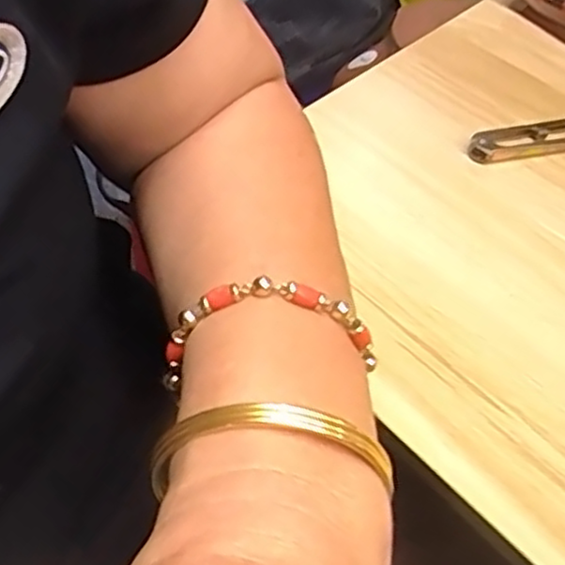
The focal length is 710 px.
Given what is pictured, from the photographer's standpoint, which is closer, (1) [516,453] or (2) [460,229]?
(1) [516,453]

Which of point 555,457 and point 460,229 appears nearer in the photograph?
point 555,457

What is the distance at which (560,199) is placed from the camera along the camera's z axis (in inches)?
15.02

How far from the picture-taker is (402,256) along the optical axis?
1.164 ft

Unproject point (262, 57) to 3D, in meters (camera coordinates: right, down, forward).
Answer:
(-0.009, -0.090, 0.290)

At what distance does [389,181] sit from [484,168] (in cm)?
5.0

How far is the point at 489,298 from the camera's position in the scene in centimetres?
34.3

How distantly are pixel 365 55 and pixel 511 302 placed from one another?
274mm

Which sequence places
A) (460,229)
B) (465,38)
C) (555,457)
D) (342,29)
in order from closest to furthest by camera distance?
(555,457), (460,229), (465,38), (342,29)

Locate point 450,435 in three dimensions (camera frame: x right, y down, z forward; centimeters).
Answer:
(6.8, 6.3, 30.1)

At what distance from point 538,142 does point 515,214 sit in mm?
49

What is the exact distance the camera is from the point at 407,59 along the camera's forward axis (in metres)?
0.45

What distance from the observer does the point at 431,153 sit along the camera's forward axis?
0.40m

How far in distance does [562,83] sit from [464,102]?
5.9cm

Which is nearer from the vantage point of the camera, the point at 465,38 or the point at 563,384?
the point at 563,384

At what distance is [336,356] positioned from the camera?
0.687 feet

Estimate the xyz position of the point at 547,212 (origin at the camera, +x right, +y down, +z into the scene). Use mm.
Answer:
(130, -34, 375)

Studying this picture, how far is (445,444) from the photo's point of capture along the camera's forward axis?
0.30 metres

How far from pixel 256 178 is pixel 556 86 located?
0.864ft

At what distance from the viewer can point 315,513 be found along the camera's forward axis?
15.2 cm

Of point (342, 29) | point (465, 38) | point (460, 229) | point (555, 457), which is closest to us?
point (555, 457)

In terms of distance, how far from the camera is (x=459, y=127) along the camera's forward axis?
409 mm

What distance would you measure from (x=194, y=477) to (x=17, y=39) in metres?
0.11
